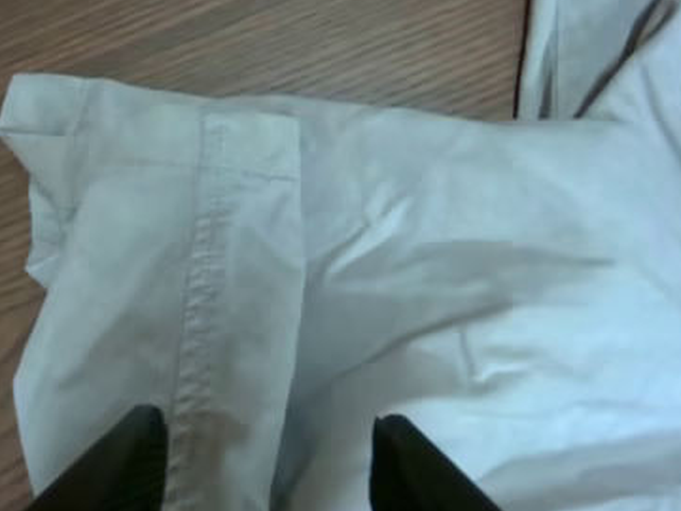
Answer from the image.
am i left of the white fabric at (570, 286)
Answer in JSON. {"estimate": true}
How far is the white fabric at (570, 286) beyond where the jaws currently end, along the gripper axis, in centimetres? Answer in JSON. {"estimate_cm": 10.8}
